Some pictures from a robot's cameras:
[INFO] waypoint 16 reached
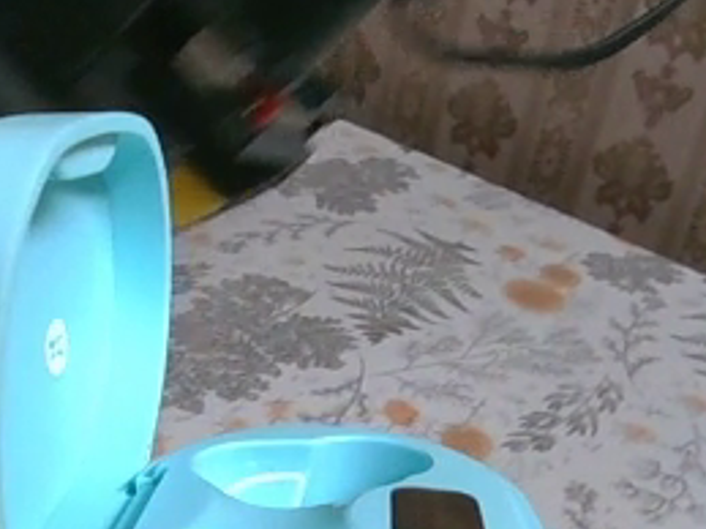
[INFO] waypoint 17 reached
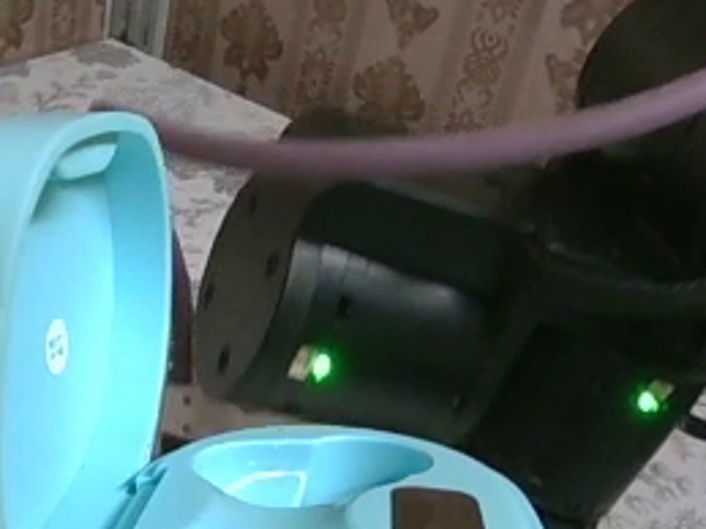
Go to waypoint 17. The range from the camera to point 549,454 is 264 millimeters.
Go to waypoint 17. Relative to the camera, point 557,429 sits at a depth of 262 millimeters.
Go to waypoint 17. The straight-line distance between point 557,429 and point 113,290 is 170 millimeters.
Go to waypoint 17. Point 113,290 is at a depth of 114 millimeters.
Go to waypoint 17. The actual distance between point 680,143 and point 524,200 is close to 36 millimeters.
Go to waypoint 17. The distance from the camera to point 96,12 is 954 millimeters.
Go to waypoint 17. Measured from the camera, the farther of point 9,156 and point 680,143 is point 680,143.
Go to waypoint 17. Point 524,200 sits 245 millimeters from the camera.
